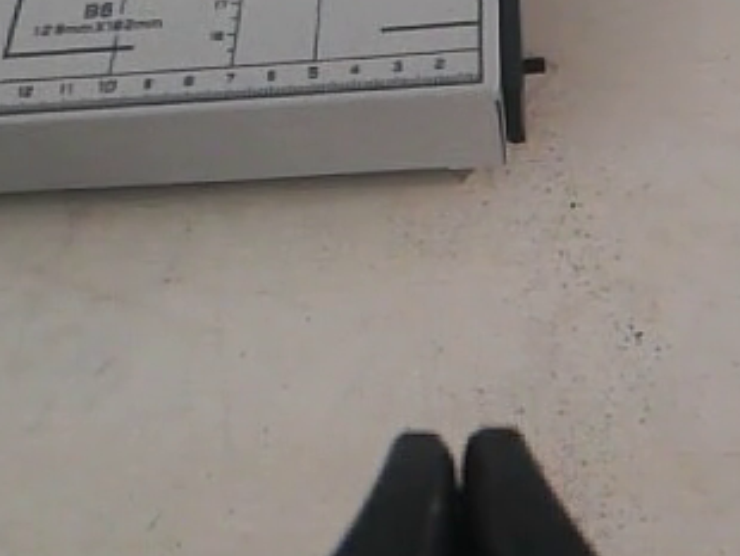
Less than 20 in from the camera: is that where the spot at pixel (22, 323) is? -> yes
Less than 20 in from the camera: is that where the spot at pixel (227, 511) is? -> yes
Less than 23 in from the camera: is that where the spot at pixel (619, 521) is? -> yes
Less than 5 in from the camera: is that where the spot at pixel (270, 354) is? -> no
Less than 4 in from the camera: is that where the spot at pixel (724, 530) is? -> no
Less than 7.4 in from the camera: is that where the spot at pixel (547, 189) is? -> no
Please compute the straight-line distance between the spot at pixel (342, 507) and the spot at pixel (270, 354). Use inches. Number only. -> 1.7
